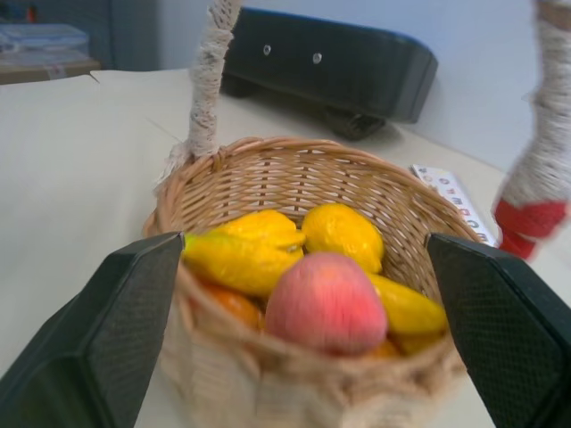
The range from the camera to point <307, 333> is 15.0 centimeters.
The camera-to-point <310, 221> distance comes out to 28.4 centimeters.
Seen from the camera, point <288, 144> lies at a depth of 28.3 centimeters.
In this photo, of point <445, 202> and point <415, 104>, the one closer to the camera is point <445, 202>.
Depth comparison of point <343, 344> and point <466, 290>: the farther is point <343, 344>.
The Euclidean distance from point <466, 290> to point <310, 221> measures 20.3 centimeters.
